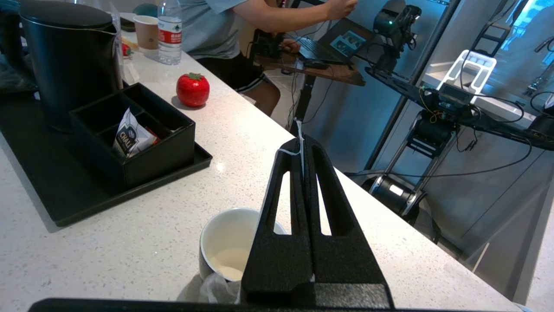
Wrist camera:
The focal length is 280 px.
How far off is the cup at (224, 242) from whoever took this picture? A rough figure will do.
Roughly 12 inches
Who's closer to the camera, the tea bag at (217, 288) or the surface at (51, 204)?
The tea bag at (217, 288)
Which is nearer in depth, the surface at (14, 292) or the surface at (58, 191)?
The surface at (14, 292)
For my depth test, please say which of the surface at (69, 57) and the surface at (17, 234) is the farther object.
The surface at (69, 57)
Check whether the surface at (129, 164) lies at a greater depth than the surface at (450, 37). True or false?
False
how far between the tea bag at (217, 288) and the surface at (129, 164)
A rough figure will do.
Roughly 9 inches
